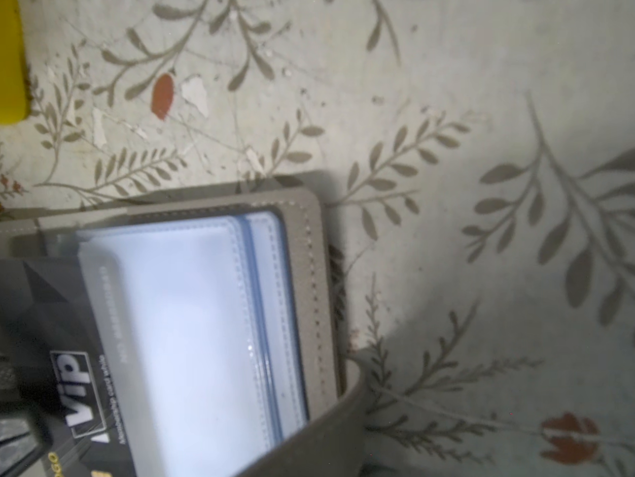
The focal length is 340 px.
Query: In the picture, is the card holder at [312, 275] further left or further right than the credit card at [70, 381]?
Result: right
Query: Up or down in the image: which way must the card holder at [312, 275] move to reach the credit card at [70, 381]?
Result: down
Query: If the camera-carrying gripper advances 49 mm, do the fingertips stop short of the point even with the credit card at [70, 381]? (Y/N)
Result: N
